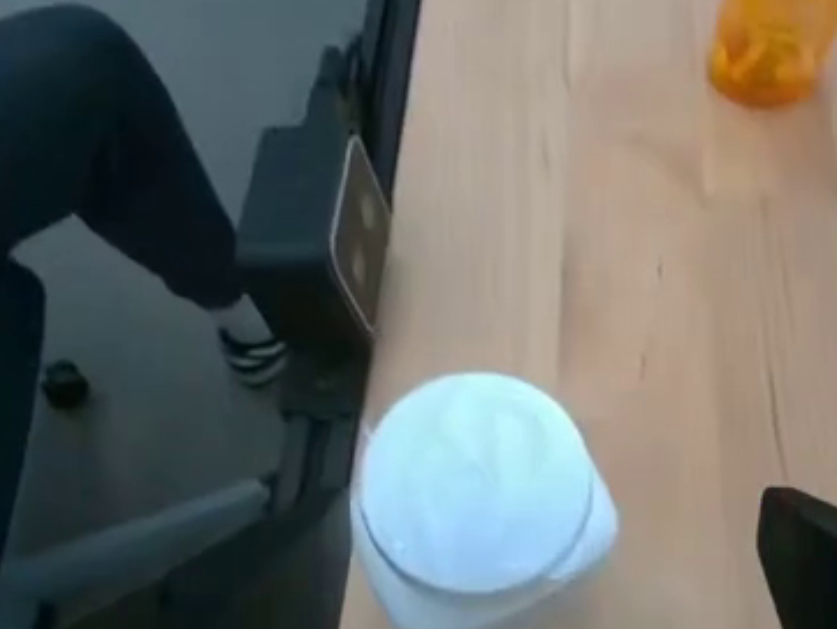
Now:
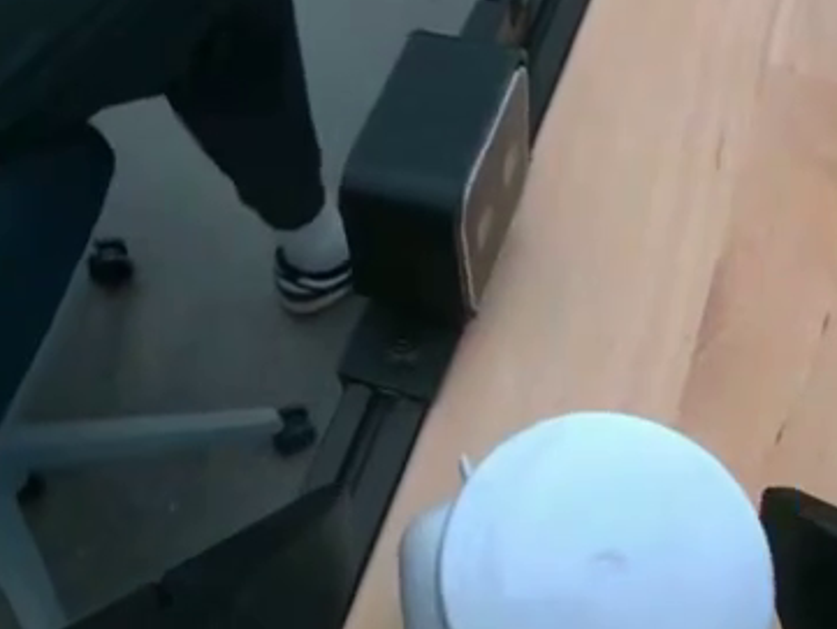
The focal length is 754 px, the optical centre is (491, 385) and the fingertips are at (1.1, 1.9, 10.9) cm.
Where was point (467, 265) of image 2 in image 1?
[352, 300]
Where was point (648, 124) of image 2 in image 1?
[482, 144]
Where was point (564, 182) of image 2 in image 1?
[424, 208]
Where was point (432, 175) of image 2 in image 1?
[301, 240]
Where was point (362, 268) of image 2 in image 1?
[276, 327]
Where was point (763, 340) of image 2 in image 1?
[613, 294]
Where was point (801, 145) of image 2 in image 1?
[610, 127]
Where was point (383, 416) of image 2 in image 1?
[325, 438]
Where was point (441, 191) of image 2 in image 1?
[312, 250]
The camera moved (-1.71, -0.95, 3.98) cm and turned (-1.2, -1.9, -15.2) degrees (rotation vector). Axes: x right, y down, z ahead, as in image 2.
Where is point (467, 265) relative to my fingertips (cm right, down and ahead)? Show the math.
Match in image 1: (352, 300)
Lens distortion: small
With the camera's turn undone = (352, 300) rotated by (1.2, 1.9, 15.2) degrees = (406, 254)
Shift in x = 406 - 467 = -61 px
Pixels from centre = 406 - 491 = -85 px
Depth = (focal length * move right - pixels from centre * move ahead) / shift = (754 * (-1.71) - (-85) * 3.98) / (-61) = (-1289.34 - (-338.3)) / (-61) = -951.04 / (-61) = 15.6 cm
Right of the camera = (x - centre x) * depth / focal length = (467 - 491) * 15.6 / 754 = -0.5 cm
Down from the camera = (y - centre y) * depth / focal length = (265 - 385) * 15.6 / 754 = -2.5 cm
From the fingertips = (right, down, depth) - fingertips = (-0.5, -2.5, 15.6) - (1.1, 1.9, 10.9) = (-1.6, -4.4, 4.7) cm
Between the fingers? no
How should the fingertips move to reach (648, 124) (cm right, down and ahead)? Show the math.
Match in image 1: (482, 144)
Lens distortion: small
With the camera's turn undone = (482, 144) rotated by (1.2, 1.9, 15.2) degrees = (573, 136)
Shift in x = 573 - 648 = -75 px
Pixels from centre = 573 - 491 = 82 px
Depth = (focal length * move right - pixels from centre * move ahead) / shift = (754 * (-1.71) - 82 * 3.98) / (-75) = (-1289.34 - 326.36) / (-75) = -1615.7 / (-75) = 21.5 cm
Right of the camera = (x - centre x) * depth / focal length = (648 - 491) * 21.5 / 754 = 4.5 cm
Down from the camera = (y - centre y) * depth / focal length = (124 - 385) * 21.5 / 754 = -7.4 cm
From the fingertips = (right, down, depth) - fingertips = (4.5, -7.4, 21.5) - (1.1, 1.9, 10.9) = (3.4, -9.3, 10.6) cm
Between the fingers? no
